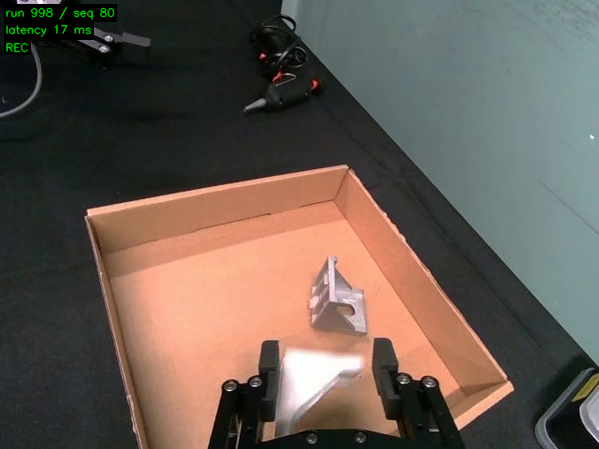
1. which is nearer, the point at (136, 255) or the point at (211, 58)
The point at (136, 255).
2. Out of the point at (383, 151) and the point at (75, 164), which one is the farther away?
The point at (383, 151).
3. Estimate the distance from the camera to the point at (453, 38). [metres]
0.633 m.
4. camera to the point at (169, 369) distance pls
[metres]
0.216 m.
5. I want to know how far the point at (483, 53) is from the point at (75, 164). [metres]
0.611 m.
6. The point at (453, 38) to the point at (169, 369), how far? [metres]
0.678 m.
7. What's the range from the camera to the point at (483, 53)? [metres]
0.594 m.
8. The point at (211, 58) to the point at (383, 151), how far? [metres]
0.234 m.
